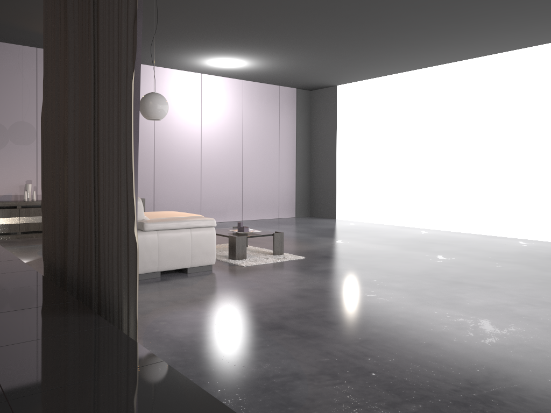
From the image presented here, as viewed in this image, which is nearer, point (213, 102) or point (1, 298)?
point (1, 298)

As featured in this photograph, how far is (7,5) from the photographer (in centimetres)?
574

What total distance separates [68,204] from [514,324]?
307cm

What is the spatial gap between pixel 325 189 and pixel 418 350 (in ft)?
27.4

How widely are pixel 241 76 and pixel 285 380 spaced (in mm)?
8167

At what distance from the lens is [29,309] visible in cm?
237

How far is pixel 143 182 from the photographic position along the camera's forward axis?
28.8 ft

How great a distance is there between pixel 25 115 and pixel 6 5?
223 centimetres

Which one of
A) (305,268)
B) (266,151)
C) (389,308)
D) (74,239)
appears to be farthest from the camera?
(266,151)

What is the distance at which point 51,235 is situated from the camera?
360cm

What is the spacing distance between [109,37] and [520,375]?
8.92 feet

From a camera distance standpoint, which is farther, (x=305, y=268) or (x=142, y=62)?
(x=142, y=62)

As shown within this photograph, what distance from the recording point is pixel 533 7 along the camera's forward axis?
5.70 meters

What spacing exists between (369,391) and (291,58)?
684 centimetres

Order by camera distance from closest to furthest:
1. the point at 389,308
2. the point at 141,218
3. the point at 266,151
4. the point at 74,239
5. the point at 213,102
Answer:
the point at 74,239 → the point at 389,308 → the point at 141,218 → the point at 213,102 → the point at 266,151

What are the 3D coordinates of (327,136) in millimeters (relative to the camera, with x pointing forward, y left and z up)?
(10939, -1192, 1059)

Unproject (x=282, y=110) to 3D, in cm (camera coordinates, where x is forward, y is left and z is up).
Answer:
(1081, -16, 164)

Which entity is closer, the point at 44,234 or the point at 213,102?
the point at 44,234

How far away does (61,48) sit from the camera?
3.33 m

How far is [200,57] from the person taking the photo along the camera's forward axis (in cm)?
823

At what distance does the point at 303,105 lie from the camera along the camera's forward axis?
11.2m

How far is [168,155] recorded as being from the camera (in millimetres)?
9096

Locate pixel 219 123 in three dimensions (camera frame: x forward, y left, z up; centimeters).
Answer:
(979, 114, 121)
